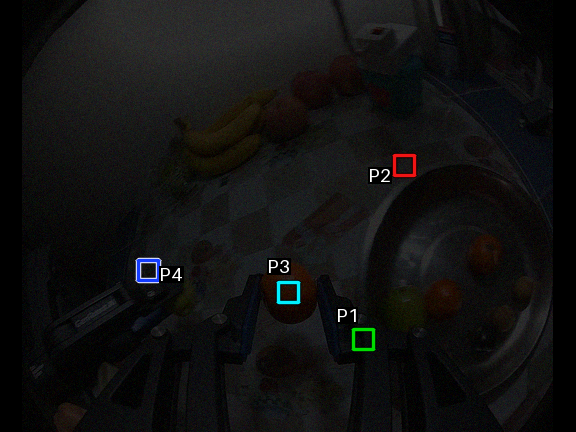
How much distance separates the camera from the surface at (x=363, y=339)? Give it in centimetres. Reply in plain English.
I'd estimate 6.2 cm.

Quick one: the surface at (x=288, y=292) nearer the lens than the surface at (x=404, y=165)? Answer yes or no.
Yes

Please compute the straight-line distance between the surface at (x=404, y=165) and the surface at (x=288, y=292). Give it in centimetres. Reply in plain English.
20.4 cm or so.

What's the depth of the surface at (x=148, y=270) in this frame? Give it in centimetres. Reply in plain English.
Around 36.8 cm.

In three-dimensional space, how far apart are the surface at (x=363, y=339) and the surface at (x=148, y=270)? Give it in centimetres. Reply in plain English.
Estimated: 45.5 cm.

